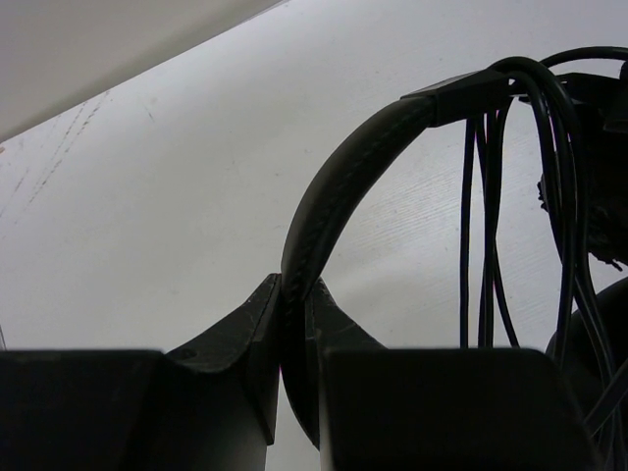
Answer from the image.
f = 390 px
the surface at (223, 105) further than 20 cm from cam
A: Yes
B: No
=> A
What is the distance between the camera and the surface at (605, 270)?
A: 40 cm
B: 176 cm
C: 19 cm
D: 84 cm
=> A
How far away from the viewer does the surface at (279, 431) sit?
A: 43 cm
B: 26 cm
C: 15 cm
D: 9 cm
=> A
For the surface at (210, 182) and the surface at (160, 398), which is farther from the camera?
A: the surface at (210, 182)
B: the surface at (160, 398)
=> A
